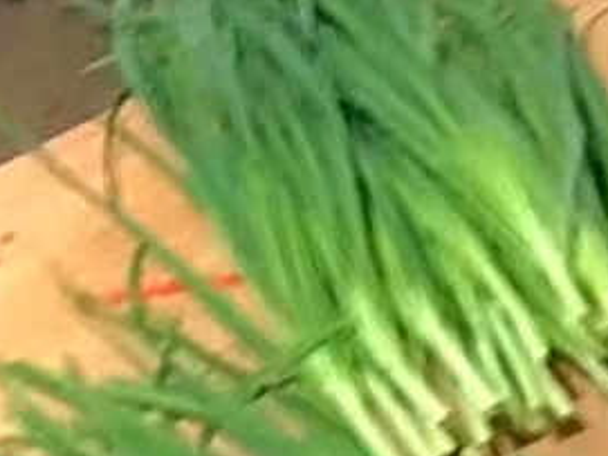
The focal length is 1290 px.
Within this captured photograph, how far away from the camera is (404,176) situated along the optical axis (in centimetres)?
60.0

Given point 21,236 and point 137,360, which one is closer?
point 137,360

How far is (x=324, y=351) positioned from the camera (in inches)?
22.25

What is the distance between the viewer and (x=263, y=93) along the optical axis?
0.684 meters

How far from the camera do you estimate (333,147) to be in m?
0.628

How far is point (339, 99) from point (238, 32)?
0.385 ft

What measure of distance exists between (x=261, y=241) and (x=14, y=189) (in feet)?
0.540

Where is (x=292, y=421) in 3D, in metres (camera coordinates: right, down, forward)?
(-0.005, 0.082, 0.550)

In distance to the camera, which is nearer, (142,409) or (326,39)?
(142,409)

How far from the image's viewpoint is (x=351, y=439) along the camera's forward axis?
21.07 inches

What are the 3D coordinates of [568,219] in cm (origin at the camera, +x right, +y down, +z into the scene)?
(10.9, -0.4, 53.1)

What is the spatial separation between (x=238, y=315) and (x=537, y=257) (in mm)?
150

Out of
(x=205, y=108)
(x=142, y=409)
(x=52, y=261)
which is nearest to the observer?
(x=142, y=409)

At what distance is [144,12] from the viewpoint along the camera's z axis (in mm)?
800

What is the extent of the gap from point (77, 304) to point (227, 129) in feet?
0.438

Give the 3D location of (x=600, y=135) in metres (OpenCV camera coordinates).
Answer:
(0.150, -0.047, 0.653)

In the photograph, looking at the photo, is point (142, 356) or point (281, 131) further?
point (281, 131)

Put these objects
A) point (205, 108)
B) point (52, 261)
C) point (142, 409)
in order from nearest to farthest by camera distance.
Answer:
point (142, 409) → point (52, 261) → point (205, 108)

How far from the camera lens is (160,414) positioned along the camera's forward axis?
0.559 metres

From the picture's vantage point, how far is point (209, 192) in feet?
2.105

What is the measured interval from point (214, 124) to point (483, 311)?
0.209m

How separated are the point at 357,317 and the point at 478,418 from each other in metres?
0.073

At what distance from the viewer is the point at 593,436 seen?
21.08 inches
